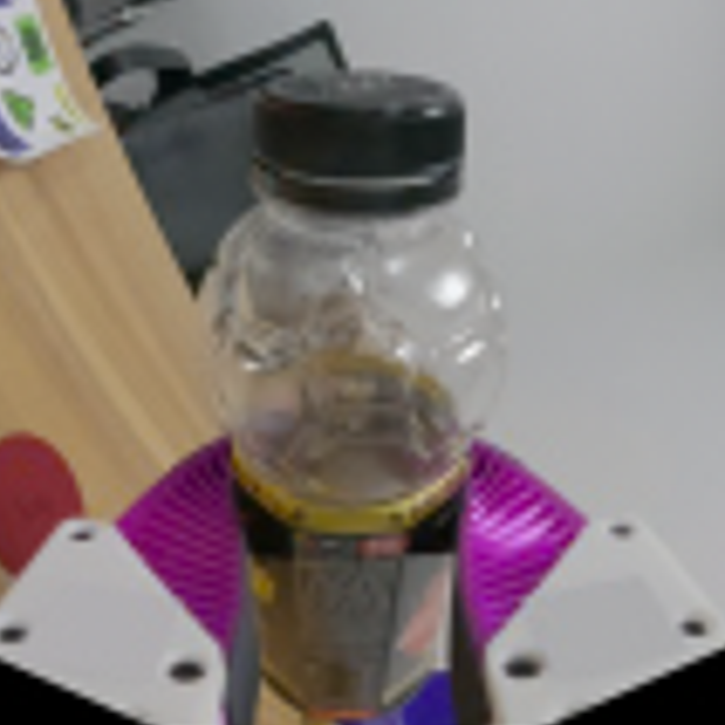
Prompt: Which is further off, the small red disc located at <30, 489> or point <454, 331>?
[1] the small red disc located at <30, 489>
[2] point <454, 331>
Response: 1

Prompt: Is point <277, 482> out past 6 centimeters from the camera?
[1] Yes
[2] No
Response: 1

Prompt: Which one is deeper in the image, point <44, 51> or point <605, 359>?
[1] point <44, 51>
[2] point <605, 359>
Response: 2

Prompt: How far is point <694, 51> from me, looking through this camera?
[1] 285 centimeters
[2] 1208 centimeters
[3] 587 centimeters
[4] 139 centimeters
Response: 4

Prompt: If you stretched a string from the small red disc located at <30, 489> straight to point <44, 51>, how long would it be?
[1] 21 centimeters
[2] 33 centimeters
Response: 2

Prompt: Of point <64, 331> and point <174, 222>, which is a longer way from the camera?
[1] point <174, 222>
[2] point <64, 331>
Response: 1

Prompt: Distance between point <454, 331> and point <64, 331> please
[1] 23 centimeters
[2] 35 centimeters
Response: 2

Prompt: Report the point-to-point distance between point <694, 51> and point <174, 222>.
[1] 152 centimeters
[2] 286 centimeters
Response: 1

